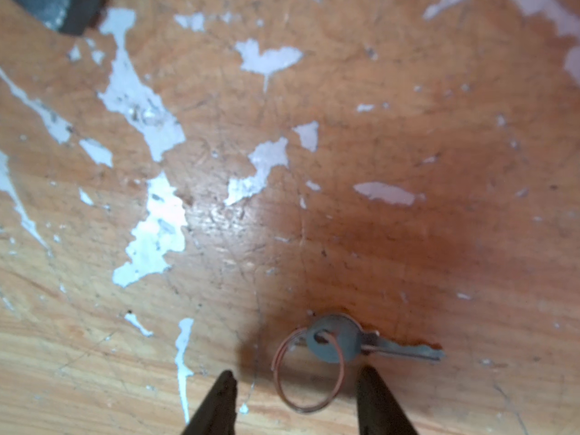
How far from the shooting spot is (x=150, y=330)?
0.103 meters

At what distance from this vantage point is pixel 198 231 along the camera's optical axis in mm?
87

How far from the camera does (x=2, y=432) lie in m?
0.137

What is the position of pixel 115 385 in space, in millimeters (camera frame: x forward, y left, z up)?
(115, 63, -57)

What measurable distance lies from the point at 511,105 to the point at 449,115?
0.041 feet

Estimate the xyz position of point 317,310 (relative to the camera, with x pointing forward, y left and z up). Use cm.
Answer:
(9.1, -0.8, -2.5)

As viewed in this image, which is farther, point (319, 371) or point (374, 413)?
point (319, 371)

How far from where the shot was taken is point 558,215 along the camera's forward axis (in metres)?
0.071

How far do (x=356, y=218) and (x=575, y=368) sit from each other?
7.4 cm

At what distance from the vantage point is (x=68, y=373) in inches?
4.60

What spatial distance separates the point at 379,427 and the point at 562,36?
8.8 cm

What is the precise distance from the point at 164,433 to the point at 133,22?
130 millimetres

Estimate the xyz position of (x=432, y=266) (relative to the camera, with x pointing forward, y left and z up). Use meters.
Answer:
(0.080, -0.038, -0.012)

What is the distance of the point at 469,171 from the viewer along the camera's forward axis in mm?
70

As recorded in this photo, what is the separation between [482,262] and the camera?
0.255 feet

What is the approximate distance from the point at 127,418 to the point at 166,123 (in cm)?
10.8

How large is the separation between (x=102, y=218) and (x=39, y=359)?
0.217 feet

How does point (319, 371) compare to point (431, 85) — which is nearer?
point (431, 85)

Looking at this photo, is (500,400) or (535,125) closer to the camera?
(535,125)

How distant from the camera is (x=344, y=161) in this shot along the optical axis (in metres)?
0.074

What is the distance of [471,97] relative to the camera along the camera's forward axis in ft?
0.213
